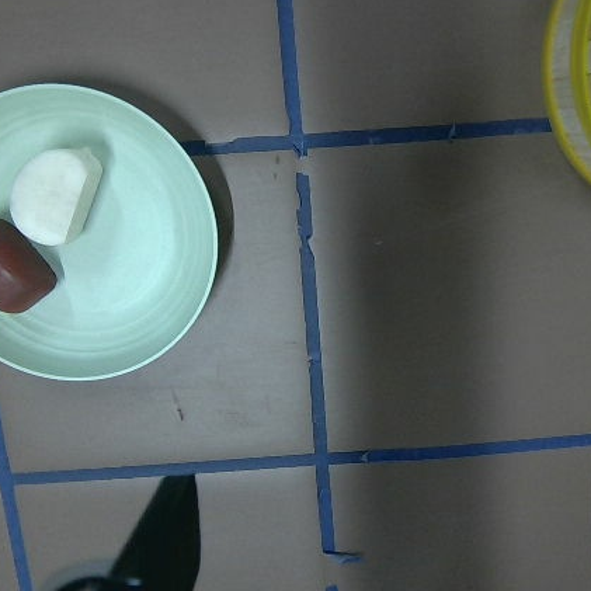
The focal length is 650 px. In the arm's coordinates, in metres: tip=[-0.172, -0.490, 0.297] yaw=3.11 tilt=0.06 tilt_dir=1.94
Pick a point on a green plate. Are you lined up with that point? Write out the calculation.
Green plate: pixel (131, 292)
Going straight down, the gripper lands at: (351, 263)
Offset right in the image ≈ -0.158 m
Offset up in the image ≈ -0.017 m
Image right, in the arm's axes = (cos(yaw), sin(yaw)) = (cos(3.11), sin(3.11)) = (-1.000, 0.032)
Image up, in the arm's axes = (-sin(yaw), cos(yaw)) = (-0.032, -1.000)
Move = offset right × image right + offset up × image up = -0.158 × (-1.000, 0.032) + (-0.017) × (-0.032, -1.000) = (0.159, 0.012) m
Target = tip + move = (-0.172, -0.490) + (0.159, 0.012) = (-0.013, -0.478) m
Distance to move = √(0.159² + 0.012²) = 0.159 m
Lined up (within 0.02 m)? 0.159 ≥ 0.02, so no
